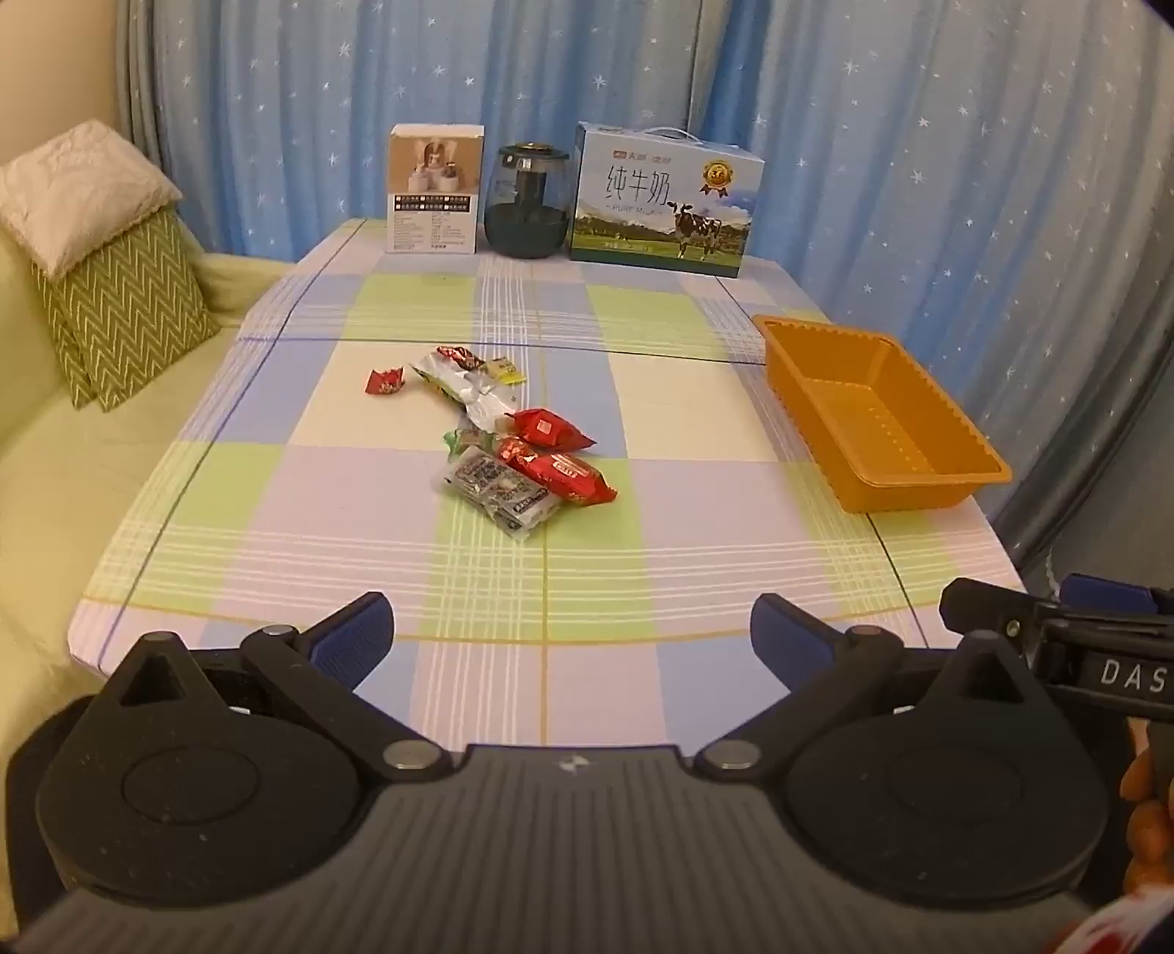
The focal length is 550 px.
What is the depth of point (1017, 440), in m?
0.97
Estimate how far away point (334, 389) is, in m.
0.48
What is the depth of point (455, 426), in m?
0.46
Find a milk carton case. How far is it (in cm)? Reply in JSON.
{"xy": [658, 200], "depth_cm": 72.6}
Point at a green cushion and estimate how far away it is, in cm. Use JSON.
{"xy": [132, 306], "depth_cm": 87.2}
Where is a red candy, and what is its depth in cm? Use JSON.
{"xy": [536, 425], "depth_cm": 44.2}
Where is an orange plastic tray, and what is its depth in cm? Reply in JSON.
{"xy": [890, 442], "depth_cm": 53.4}
